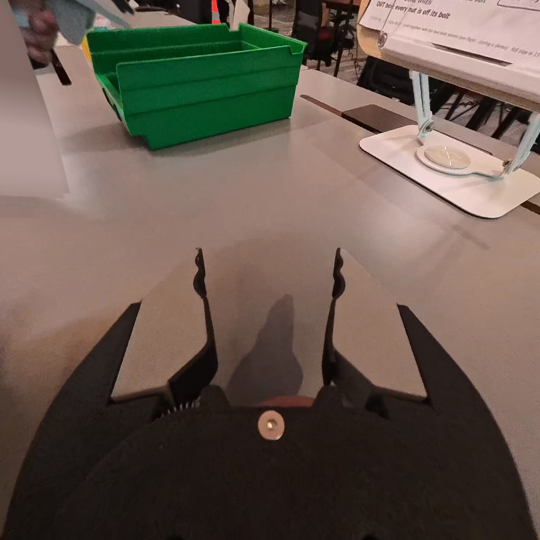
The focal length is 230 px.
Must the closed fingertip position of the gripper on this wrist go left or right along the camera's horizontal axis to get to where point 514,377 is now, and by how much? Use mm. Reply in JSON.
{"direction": "right", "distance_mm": 181}

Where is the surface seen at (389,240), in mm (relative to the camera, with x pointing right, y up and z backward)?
(130, 32, -247)

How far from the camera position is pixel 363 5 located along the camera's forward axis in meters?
0.29

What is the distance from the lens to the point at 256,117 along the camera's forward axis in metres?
0.40

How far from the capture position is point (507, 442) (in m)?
0.14

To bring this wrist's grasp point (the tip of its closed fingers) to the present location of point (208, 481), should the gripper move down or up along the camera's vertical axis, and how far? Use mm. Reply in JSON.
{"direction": "down", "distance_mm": 54}

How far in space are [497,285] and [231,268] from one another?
0.25m

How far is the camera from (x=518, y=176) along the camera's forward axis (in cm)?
32.7

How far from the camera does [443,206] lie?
11.25 inches

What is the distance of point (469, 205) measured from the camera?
0.28 m

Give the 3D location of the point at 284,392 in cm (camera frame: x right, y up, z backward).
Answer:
(1.0, -8.4, -15.6)

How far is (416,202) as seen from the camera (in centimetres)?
28.9

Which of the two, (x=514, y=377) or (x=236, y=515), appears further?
(x=514, y=377)

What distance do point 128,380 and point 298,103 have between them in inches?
22.76

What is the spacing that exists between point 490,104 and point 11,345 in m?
2.72

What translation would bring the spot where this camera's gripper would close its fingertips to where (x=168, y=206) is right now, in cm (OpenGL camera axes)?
(-12.1, 6.0, -11.7)

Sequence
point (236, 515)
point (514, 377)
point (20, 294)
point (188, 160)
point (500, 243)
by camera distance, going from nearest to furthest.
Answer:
point (236, 515) < point (514, 377) < point (20, 294) < point (500, 243) < point (188, 160)

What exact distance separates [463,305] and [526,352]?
0.166 feet

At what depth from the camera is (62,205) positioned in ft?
0.86

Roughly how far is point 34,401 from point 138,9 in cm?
276.0

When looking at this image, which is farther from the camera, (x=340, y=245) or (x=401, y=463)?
(x=340, y=245)

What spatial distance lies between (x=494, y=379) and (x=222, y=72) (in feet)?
1.48

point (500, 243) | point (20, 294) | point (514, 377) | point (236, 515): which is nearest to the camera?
point (236, 515)

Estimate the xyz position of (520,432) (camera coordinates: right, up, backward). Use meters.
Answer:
(0.162, -0.105, -0.147)

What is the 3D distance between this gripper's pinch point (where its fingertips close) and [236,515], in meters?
0.13

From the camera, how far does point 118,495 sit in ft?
0.13

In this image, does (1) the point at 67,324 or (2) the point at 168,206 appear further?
(2) the point at 168,206
